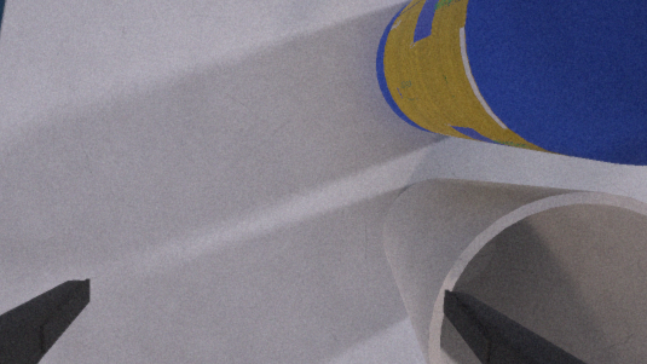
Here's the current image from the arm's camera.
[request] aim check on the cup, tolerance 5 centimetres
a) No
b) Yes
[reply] a)
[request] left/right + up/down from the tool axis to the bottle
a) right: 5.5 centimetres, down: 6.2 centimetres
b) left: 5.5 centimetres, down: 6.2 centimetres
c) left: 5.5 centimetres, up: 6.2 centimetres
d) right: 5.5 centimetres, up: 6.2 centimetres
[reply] d)
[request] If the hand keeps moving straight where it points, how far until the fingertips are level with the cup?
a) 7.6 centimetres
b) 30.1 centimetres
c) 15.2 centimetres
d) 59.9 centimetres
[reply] a)
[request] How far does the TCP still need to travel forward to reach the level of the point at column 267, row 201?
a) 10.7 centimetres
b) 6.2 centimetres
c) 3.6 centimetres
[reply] a)
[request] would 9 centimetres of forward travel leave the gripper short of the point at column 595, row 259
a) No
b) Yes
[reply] a)
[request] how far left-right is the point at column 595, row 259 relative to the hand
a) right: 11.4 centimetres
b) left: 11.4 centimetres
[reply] a)
